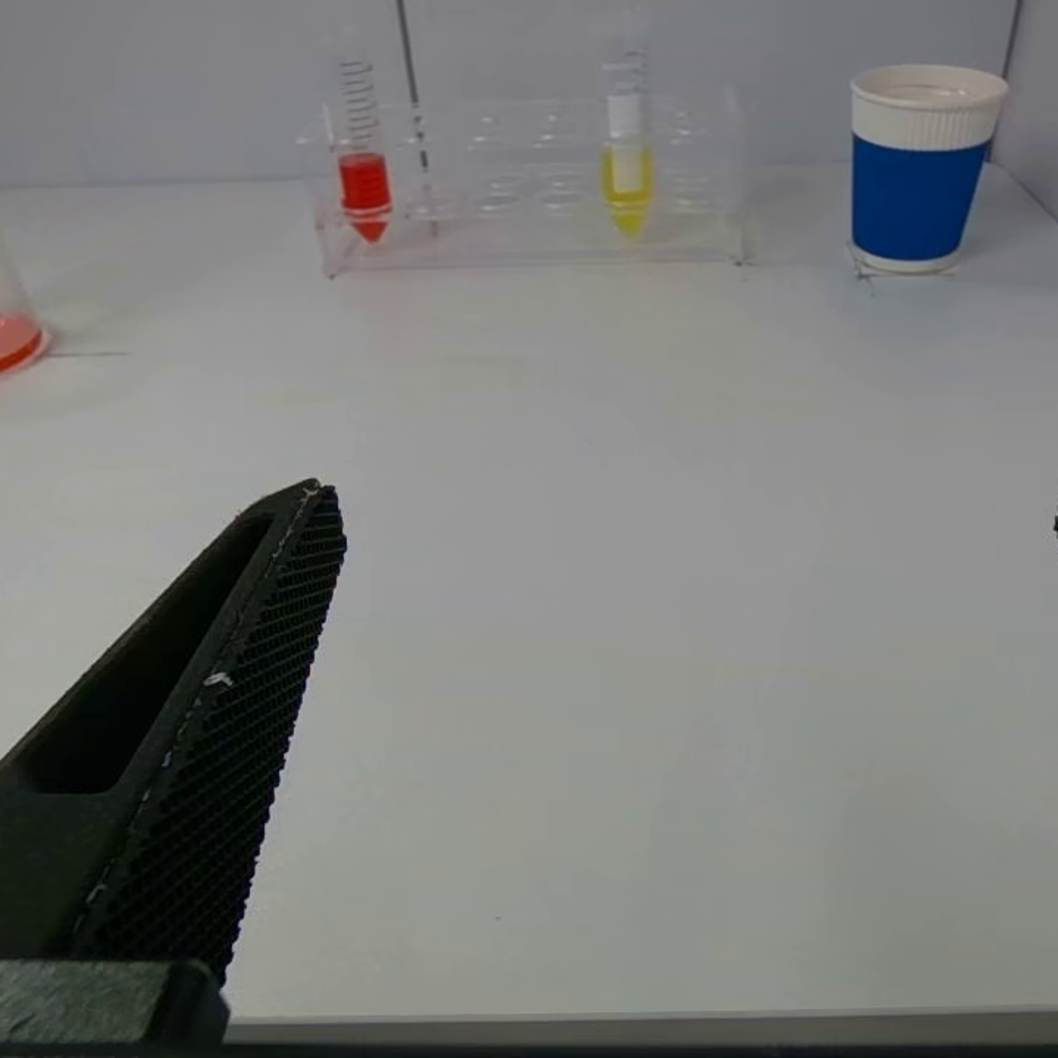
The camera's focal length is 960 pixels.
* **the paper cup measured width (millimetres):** 63
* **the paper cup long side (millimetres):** 110
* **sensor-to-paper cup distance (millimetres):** 458
